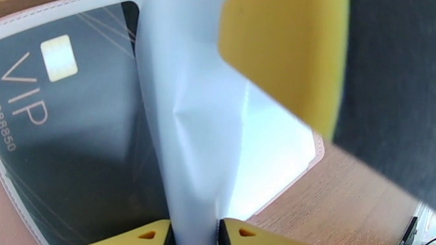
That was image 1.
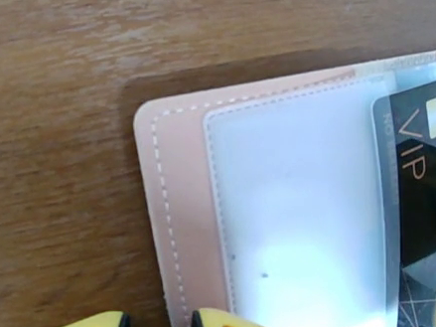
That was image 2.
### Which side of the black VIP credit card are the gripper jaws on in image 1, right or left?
right

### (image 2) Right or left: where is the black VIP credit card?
right

